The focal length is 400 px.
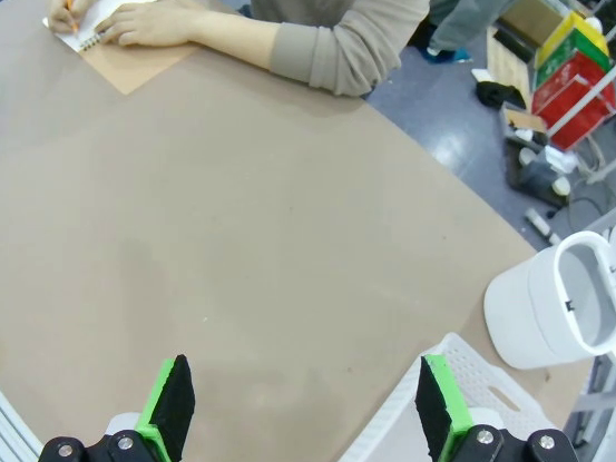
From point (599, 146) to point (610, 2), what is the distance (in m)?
1.346

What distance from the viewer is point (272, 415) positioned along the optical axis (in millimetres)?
379

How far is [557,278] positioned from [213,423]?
14.70 inches

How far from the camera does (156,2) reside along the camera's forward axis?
1.691ft

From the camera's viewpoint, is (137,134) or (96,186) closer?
(96,186)

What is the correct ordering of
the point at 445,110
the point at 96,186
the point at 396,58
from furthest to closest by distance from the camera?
the point at 445,110 → the point at 396,58 → the point at 96,186

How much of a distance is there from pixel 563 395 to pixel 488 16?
181.5 centimetres

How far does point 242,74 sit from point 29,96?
1.045ft

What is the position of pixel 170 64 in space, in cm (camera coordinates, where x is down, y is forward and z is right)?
(-24.0, 52.4, -19.5)

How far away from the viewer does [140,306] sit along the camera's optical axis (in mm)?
396

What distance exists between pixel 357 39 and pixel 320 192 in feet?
0.697

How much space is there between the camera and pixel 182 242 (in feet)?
1.413

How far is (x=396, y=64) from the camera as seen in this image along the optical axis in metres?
0.519

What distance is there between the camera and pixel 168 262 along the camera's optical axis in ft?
1.377

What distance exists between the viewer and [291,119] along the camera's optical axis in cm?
52.1

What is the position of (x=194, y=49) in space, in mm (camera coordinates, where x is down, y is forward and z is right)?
(-269, 542, -167)

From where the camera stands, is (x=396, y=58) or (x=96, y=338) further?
(x=396, y=58)

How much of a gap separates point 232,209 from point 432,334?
0.272m

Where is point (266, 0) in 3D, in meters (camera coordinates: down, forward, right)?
(-0.442, 0.686, -0.079)

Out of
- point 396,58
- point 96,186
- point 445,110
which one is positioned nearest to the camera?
point 96,186

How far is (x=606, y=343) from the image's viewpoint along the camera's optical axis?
34.0cm

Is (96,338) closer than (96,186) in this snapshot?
Yes

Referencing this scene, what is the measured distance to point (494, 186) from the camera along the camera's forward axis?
67.12 inches
